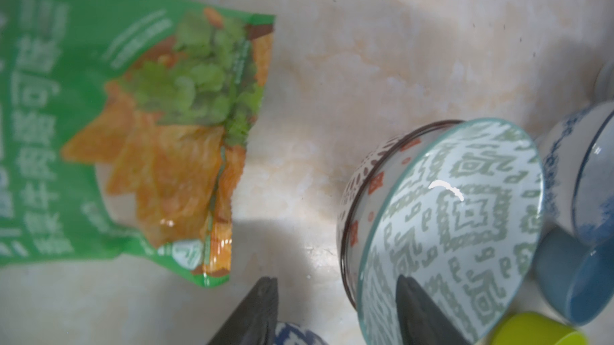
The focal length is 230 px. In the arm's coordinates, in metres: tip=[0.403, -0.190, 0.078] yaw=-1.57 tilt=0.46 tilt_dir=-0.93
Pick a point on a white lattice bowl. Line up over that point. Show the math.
White lattice bowl: pixel (362, 182)
Spot straight below the gripper: (294, 214)
Offset right in the picture ≈ 0.019 m
Offset up in the picture ≈ 0.037 m
Picture right, in the arm's axes = (cos(yaw), sin(yaw)) = (cos(-1.57), sin(-1.57)) = (0.001, -1.000)
Picture up, in the arm's axes = (-sin(yaw), cos(yaw)) = (1.000, 0.001)
Move = offset right × picture right + offset up × picture up = 0.019 × (0.001, -1.000) + 0.037 × (1.000, 0.001) = (0.037, -0.019) m
Target = tip + move = (0.403, -0.190) + (0.037, -0.019) = (0.440, -0.209) m
Length of the move = √(0.037² + (-0.019)²) = 0.042 m
Lined up before the move (within 0.02 m)? 0.042 ≥ 0.02, so no
